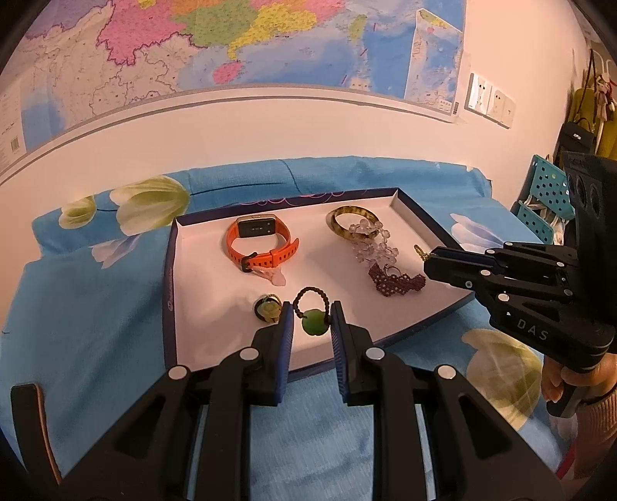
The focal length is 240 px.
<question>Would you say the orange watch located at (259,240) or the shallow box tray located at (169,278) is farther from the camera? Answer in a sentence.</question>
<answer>For the orange watch located at (259,240) versus the shallow box tray located at (169,278), the deeper object is the orange watch.</answer>
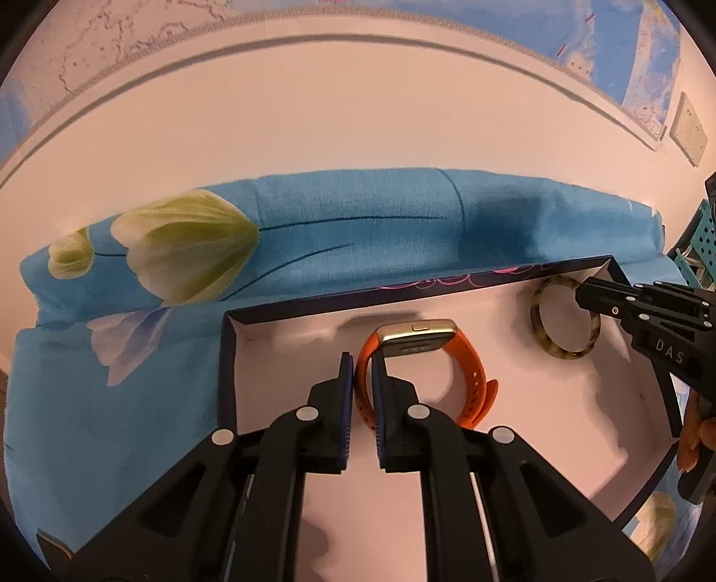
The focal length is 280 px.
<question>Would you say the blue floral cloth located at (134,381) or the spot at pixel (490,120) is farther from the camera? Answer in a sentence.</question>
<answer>For the blue floral cloth located at (134,381) versus the spot at pixel (490,120), the deeper object is the spot at pixel (490,120).</answer>
